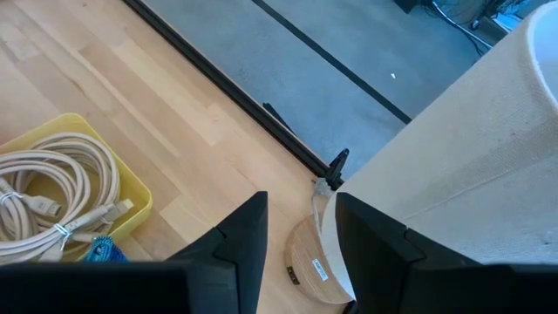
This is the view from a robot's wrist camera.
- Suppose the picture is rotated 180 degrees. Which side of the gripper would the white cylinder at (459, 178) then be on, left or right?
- Left
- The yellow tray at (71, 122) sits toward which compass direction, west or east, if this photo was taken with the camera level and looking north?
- West
